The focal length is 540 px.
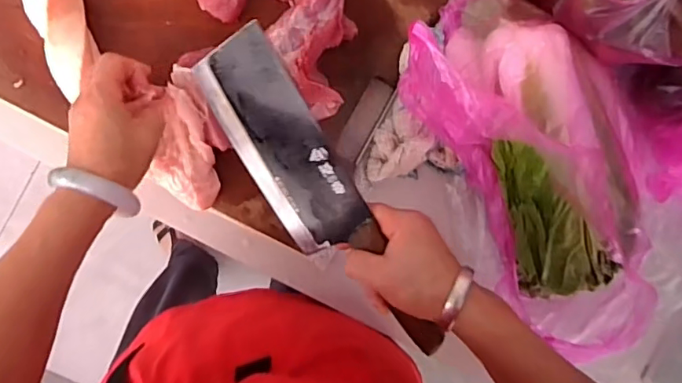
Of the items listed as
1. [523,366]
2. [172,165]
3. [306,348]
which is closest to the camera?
[523,366]

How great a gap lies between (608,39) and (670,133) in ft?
0.476

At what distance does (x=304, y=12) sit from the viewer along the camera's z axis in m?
0.492

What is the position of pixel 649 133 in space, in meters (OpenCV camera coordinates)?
(0.321, -0.061, 0.566)

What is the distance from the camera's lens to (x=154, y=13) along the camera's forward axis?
1.662 feet

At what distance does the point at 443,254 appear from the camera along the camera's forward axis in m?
0.406

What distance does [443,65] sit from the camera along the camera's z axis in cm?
41.1

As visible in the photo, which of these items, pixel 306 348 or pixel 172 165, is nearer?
pixel 306 348

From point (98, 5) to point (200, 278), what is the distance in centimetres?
57.2

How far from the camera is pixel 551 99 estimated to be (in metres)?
0.453

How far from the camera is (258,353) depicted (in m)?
0.439

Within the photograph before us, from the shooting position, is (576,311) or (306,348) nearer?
(306,348)

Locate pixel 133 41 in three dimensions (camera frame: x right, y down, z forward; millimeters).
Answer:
(-194, -140, 508)

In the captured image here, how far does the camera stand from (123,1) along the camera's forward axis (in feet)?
1.647

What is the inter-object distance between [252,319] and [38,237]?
0.193 meters

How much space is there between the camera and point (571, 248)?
50.1cm

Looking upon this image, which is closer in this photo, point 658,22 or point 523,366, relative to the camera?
point 523,366

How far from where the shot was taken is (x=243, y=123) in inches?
17.16

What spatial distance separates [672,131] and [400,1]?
300 millimetres

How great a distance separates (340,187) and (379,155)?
0.439 feet

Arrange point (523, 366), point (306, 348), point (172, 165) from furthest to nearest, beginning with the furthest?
point (172, 165), point (306, 348), point (523, 366)

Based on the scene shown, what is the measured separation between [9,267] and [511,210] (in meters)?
0.415

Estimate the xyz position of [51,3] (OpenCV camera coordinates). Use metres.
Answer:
(-0.247, -0.161, 0.465)
